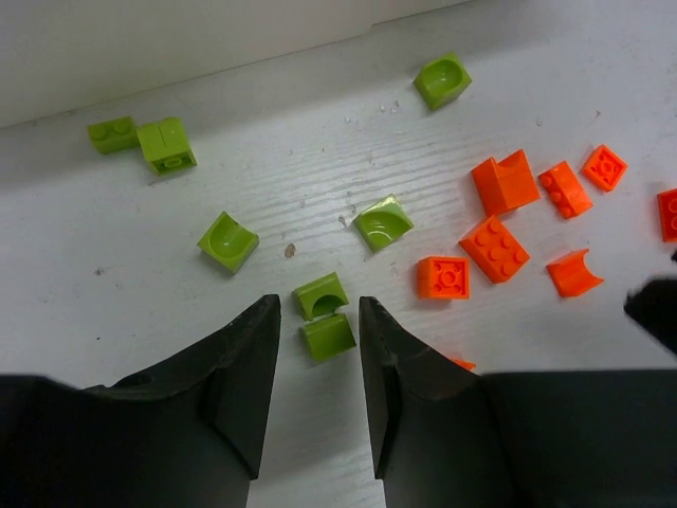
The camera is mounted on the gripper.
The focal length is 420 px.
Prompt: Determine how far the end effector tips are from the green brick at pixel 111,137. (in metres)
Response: 0.098 metres

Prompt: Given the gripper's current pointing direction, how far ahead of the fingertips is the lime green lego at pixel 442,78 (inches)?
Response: 3.5 inches

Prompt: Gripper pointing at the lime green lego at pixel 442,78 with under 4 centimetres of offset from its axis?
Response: nope

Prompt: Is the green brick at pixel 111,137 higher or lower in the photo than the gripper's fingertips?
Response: higher

